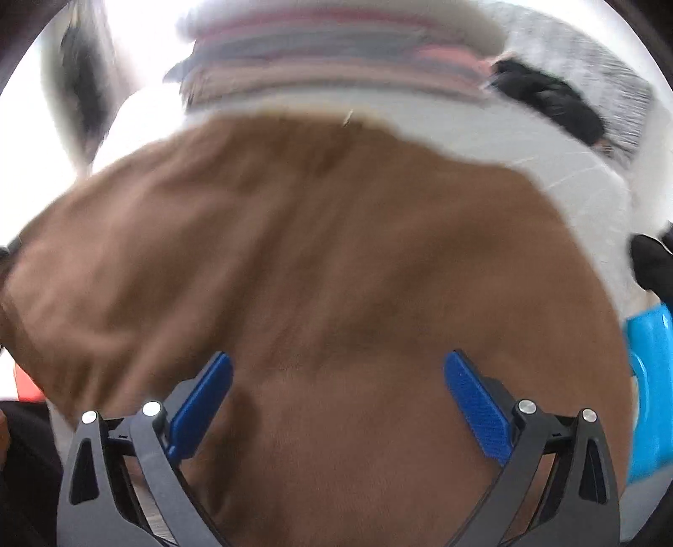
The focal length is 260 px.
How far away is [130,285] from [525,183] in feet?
1.298

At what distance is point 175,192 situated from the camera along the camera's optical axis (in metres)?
0.200

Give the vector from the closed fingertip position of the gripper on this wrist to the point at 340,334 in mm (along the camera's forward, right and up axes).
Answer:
(17, 0, 8)

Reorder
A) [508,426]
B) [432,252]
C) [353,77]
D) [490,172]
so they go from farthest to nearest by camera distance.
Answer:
[353,77], [490,172], [432,252], [508,426]

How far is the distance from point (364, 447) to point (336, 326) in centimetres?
7.0

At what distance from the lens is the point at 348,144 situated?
245mm

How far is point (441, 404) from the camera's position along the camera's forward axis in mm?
121

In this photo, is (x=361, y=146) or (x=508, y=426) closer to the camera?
(x=508, y=426)

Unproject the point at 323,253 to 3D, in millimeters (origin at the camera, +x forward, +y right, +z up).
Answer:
(177, -10, 21)

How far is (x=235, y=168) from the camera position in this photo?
0.219 meters

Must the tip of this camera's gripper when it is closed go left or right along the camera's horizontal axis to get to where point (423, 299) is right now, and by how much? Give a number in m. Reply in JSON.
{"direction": "right", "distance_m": 0.052}

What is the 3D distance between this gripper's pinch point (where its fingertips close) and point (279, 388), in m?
0.039

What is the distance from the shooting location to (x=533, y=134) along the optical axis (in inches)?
16.46

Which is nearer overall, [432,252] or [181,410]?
[181,410]

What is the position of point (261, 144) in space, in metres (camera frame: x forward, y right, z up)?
(0.236, -0.081, 0.146)

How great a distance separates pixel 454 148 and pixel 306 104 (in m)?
0.291

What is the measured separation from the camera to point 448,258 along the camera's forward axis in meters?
0.171

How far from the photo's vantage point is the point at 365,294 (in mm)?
156

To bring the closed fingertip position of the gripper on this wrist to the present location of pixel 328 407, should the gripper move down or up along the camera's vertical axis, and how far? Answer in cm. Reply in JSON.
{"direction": "down", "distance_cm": 2.8}

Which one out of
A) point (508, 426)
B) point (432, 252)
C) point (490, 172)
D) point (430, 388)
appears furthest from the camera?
point (490, 172)

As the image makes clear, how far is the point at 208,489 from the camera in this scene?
3.69 inches

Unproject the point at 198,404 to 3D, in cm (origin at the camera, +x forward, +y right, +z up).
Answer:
(8.1, -5.3, -4.6)

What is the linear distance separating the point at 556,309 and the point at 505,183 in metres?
0.145

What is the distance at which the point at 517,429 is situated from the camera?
0.063 m

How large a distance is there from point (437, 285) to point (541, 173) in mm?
386

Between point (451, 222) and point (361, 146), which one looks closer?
point (451, 222)

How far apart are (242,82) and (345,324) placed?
63.3 centimetres
